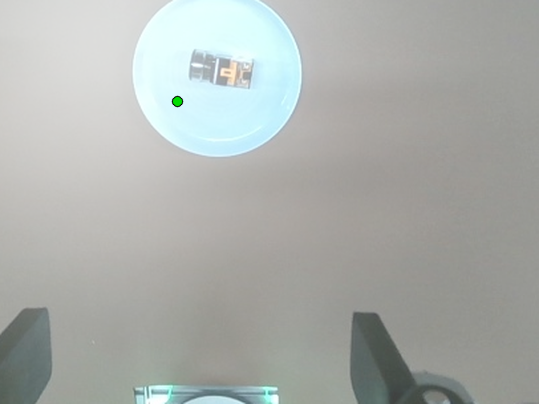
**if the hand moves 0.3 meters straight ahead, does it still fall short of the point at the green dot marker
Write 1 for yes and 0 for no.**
1

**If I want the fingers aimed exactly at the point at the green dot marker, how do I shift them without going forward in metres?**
Left 0.056 meters / up 0.051 meters.

